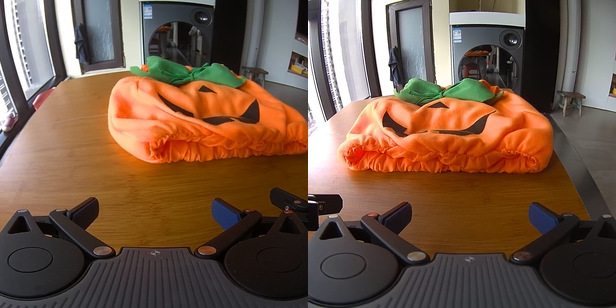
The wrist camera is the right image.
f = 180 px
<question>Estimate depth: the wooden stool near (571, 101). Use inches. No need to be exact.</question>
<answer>The camera sees the wooden stool near (571, 101) at a depth of 71 inches.</answer>
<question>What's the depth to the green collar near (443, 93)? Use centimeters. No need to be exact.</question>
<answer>The distance between the lens and the green collar near (443, 93) is 43 centimeters.</answer>
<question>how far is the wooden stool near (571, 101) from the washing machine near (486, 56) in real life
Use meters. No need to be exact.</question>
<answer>The vector from the washing machine near (486, 56) to the wooden stool near (571, 101) has a length of 1.16 meters.</answer>
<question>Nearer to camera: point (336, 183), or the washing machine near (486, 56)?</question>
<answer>Of point (336, 183) and the washing machine near (486, 56), the one in front from the camera's view is point (336, 183).</answer>
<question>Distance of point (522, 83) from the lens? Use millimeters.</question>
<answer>Point (522, 83) sits 1557 millimeters from the camera.</answer>
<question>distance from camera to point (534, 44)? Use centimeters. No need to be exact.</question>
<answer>Measured from the camera, point (534, 44) is 134 centimeters away.</answer>
